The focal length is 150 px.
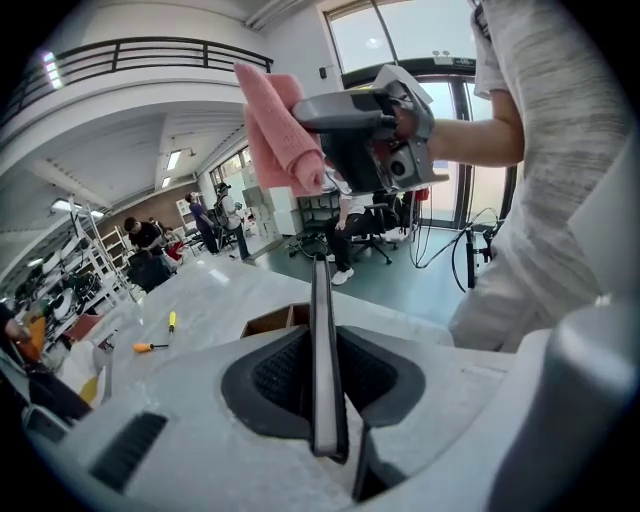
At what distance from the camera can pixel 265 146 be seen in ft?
0.352

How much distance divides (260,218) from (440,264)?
3.439 m

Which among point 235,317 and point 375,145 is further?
point 235,317

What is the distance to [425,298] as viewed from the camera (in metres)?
1.110

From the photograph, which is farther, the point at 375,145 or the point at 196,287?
the point at 196,287

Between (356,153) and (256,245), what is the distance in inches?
130.30

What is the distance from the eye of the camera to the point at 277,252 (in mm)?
2528

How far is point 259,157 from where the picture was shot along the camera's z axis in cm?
11.2

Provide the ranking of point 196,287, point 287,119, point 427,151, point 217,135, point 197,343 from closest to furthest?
point 287,119 < point 427,151 < point 197,343 < point 196,287 < point 217,135

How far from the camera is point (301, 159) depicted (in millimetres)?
94

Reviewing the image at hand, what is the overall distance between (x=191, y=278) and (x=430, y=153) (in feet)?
3.031

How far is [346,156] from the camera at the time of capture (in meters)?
0.148

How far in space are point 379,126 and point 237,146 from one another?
4600mm

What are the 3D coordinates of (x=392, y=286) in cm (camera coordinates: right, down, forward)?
(68.3, 33.6, 131.5)

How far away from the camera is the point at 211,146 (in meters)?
3.137

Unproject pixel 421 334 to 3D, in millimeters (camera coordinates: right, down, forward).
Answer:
(207, 171, 249)

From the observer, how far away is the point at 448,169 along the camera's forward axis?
67.53 inches
